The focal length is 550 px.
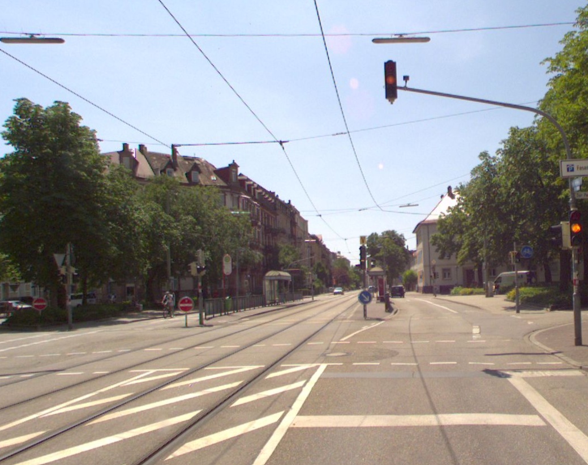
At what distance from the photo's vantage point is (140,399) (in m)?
8.26

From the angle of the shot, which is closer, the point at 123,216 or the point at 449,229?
the point at 123,216

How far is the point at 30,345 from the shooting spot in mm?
22180

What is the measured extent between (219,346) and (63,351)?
5.22 metres

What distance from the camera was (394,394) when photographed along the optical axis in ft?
24.1

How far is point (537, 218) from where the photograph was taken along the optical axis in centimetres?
2856

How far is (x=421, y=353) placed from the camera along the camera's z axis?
11.8 meters

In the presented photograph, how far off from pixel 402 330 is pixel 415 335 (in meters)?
2.06

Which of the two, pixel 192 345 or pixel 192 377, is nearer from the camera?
pixel 192 377

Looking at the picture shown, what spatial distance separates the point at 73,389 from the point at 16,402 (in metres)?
1.09

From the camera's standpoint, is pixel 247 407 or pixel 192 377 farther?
pixel 192 377

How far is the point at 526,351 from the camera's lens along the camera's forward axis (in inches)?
453

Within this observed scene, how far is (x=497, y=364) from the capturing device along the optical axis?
9.76m

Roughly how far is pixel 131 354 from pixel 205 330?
9.18m

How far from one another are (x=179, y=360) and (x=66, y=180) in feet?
88.5

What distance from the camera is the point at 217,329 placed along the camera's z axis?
24477 millimetres

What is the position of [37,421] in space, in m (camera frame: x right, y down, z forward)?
(-2.97, 2.28, 7.31)

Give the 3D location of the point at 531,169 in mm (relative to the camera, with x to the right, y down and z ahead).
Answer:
(12986, -3421, 28103)

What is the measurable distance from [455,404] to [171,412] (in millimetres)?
3506

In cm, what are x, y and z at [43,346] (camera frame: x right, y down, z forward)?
(-817, 394, 2087)

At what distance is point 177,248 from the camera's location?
52449mm

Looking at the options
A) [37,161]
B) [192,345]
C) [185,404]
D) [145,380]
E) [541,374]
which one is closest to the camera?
[185,404]

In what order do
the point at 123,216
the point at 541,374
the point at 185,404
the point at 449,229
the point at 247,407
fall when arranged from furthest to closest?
the point at 449,229 → the point at 123,216 → the point at 541,374 → the point at 185,404 → the point at 247,407
